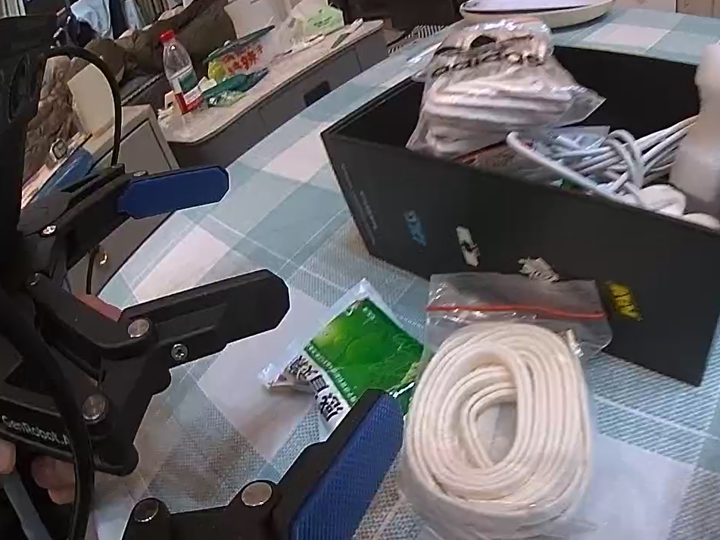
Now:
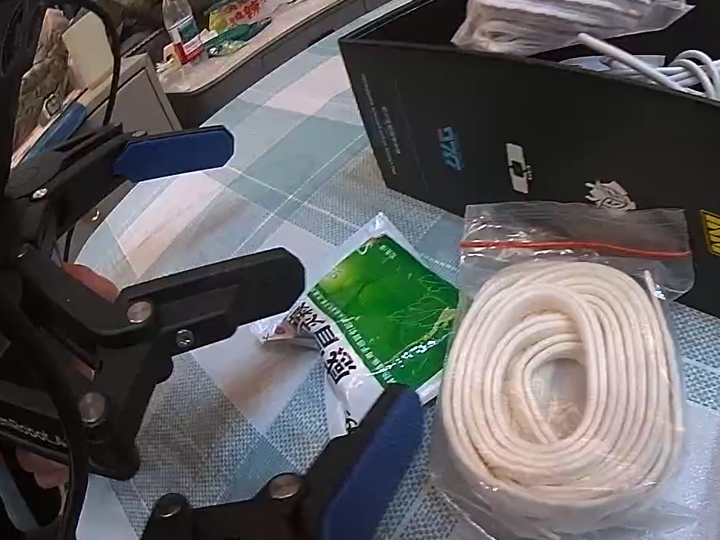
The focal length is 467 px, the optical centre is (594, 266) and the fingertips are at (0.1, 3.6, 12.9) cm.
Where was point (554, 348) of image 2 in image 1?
[495, 393]
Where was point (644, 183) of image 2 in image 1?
[563, 259]
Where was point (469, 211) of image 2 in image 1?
[433, 280]
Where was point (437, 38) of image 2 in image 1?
[397, 137]
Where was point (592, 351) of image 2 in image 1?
[522, 396]
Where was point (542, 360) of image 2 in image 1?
[485, 403]
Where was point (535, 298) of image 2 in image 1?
[480, 354]
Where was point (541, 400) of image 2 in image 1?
[483, 434]
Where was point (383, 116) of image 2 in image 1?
[361, 198]
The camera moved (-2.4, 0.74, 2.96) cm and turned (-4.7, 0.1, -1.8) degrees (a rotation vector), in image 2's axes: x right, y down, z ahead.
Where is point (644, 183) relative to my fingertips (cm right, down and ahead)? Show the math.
Match in image 1: (563, 259)
Lens distortion: small
Without the rotation = (563, 259) rotated by (4.7, -0.1, 1.8) degrees = (563, 220)
Disparity in x = 563 − 644 = -81 px
Pixels from centre = 563 − 594 = -31 px
Depth = (focal length × move right − pixels from centre × move ahead) ÷ disparity = (467 × (-2.4) − (-31) × 2.96) ÷ (-81) = (-1120.8 − (-91.76)) ÷ (-81) = -1029.04 ÷ (-81) = 12.7 cm
Right of the camera = (x − centre x) × depth ÷ focal length = (644 − 594) × 12.7 ÷ 467 = 1.4 cm
Down from the camera = (y − centre y) × depth ÷ focal length = (183 − 266) × 12.7 ÷ 467 = -2.3 cm
Offset = (right, down, depth) − fingertips = (1.4, -2.3, 12.7) − (0.1, 3.6, 12.9) = (1.3, -5.9, -0.2) cm
Would the fingertips close on that exact spot? no
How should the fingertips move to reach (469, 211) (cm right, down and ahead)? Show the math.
Match in image 1: (433, 280)
Lens distortion: too large to triangulate
Depth ≈ 15.7 cm
Right of the camera ≈ -4.4 cm
Down from the camera ≈ -1.9 cm
Offset = (right, down, depth) − fingertips = (-4.4, -1.9, 15.7) − (0.1, 3.6, 12.9) = (-4.5, -5.5, 2.8) cm
Would the fingertips close on that exact spot? no
